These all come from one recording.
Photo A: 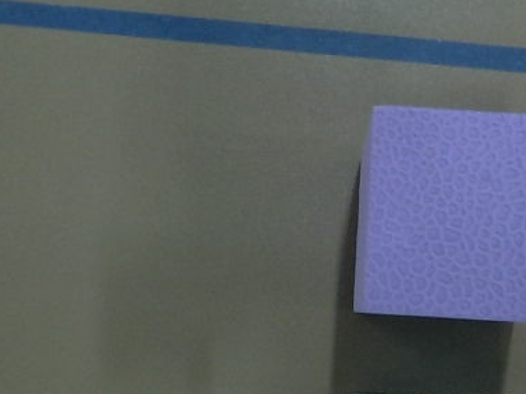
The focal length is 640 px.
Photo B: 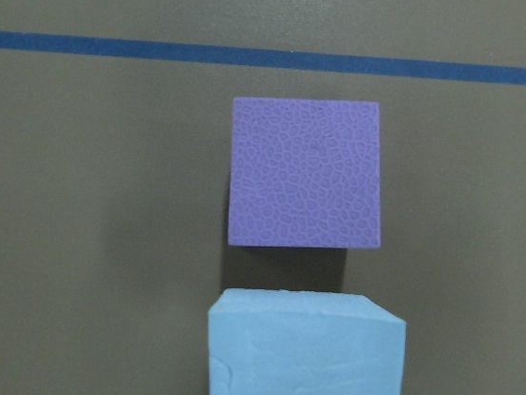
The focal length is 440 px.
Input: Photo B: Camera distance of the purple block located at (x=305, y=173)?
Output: about 177 mm
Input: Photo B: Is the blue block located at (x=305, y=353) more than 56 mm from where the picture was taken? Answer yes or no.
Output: yes
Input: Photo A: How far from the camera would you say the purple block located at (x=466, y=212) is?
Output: about 180 mm
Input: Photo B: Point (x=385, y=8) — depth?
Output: about 247 mm
